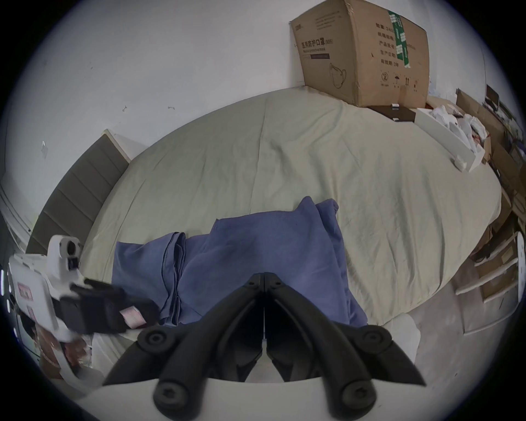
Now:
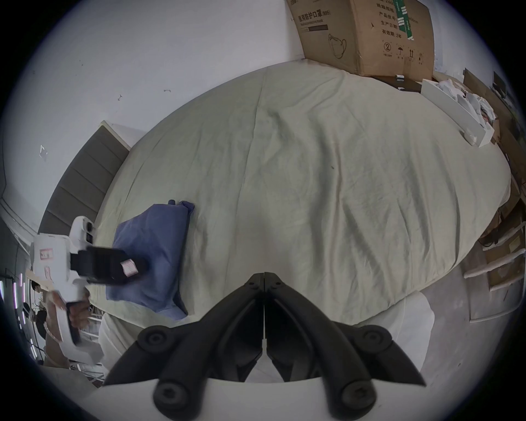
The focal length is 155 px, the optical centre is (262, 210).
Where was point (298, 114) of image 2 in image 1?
[299, 149]
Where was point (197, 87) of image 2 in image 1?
[200, 107]
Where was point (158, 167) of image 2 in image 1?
[160, 188]
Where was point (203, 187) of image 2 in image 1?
[209, 216]
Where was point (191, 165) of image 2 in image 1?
[195, 192]
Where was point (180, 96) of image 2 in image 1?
[183, 114]
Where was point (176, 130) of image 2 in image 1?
[179, 151]
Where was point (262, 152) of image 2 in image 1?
[266, 187]
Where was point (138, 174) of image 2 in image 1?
[139, 191]
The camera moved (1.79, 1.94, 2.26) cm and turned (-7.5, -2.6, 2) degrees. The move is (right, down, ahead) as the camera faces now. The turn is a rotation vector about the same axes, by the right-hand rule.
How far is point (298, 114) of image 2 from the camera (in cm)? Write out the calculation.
In image 1: (299, 149)
Lens distortion: too large to triangulate
Estimated depth ≈ 28.8 cm
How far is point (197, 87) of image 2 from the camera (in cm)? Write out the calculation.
In image 1: (200, 107)
Lens distortion: too large to triangulate
Estimated depth ≈ 74.9 cm
